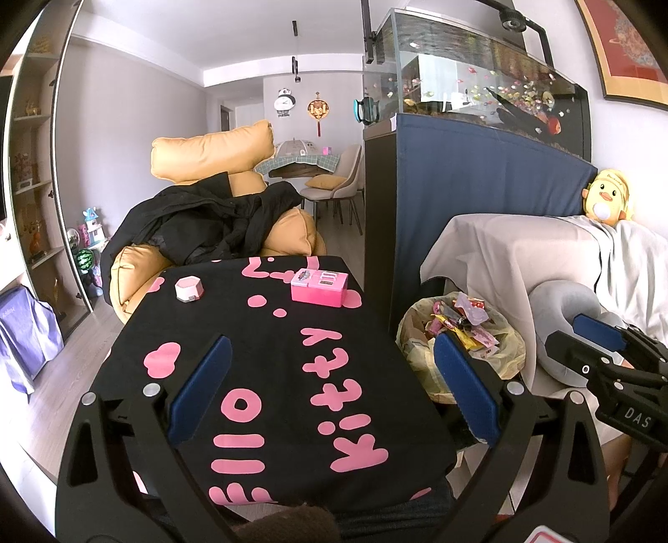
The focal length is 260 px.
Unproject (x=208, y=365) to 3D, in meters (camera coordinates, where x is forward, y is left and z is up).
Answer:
(0.084, 0.047, -0.037)

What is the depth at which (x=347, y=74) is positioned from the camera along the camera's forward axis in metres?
3.66

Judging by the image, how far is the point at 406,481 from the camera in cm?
20.1

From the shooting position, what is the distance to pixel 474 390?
73 mm

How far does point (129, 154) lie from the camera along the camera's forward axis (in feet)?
6.27

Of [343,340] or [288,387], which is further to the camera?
[343,340]

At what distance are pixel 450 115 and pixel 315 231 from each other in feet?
1.81

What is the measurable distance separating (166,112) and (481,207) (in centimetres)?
377.7

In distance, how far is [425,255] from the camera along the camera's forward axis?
2.302 ft

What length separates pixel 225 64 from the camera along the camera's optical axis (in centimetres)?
316.6

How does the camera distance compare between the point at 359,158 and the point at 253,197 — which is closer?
the point at 253,197

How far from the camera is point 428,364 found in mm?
361

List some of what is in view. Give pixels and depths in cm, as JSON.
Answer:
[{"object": "yellowish bag", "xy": [507, 359], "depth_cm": 34.3}, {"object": "pink box", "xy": [320, 286], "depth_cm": 50.6}, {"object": "black coat", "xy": [209, 226], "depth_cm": 78.2}, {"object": "covered sofa", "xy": [522, 251], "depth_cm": 42.0}, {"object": "black table", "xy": [267, 334], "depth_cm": 43.5}, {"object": "blue-fronted fish tank cabinet", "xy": [473, 171], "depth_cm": 60.3}]

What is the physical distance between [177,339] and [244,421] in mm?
223

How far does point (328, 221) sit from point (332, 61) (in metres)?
3.09

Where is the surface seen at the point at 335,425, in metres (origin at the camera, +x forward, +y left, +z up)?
(0.274, -0.006, -0.196)

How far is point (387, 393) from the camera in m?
0.32
